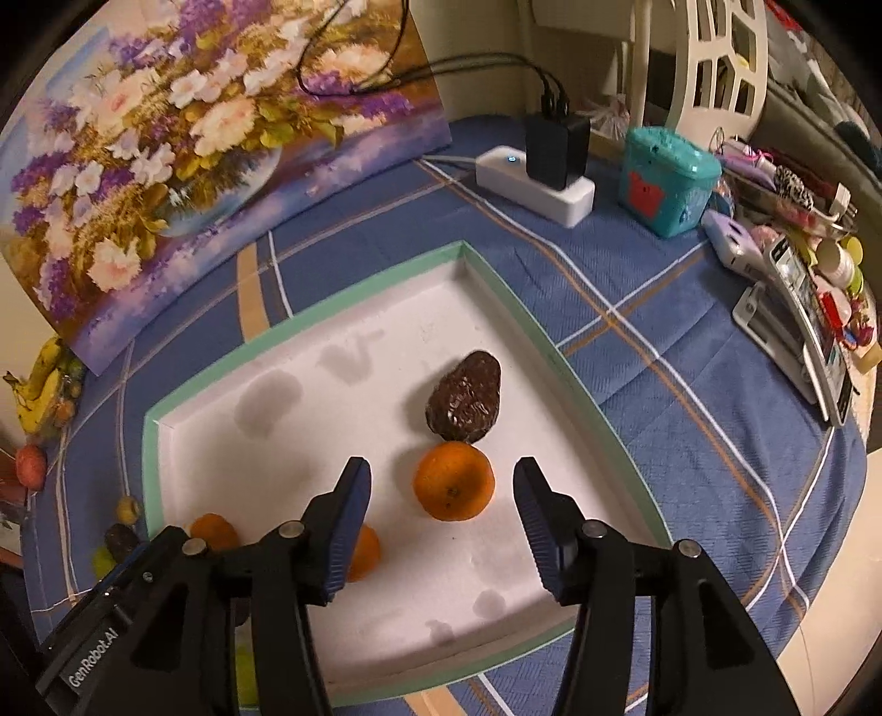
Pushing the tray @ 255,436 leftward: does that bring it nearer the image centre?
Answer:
No
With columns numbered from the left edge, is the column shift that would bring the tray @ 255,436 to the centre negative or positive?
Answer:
Positive
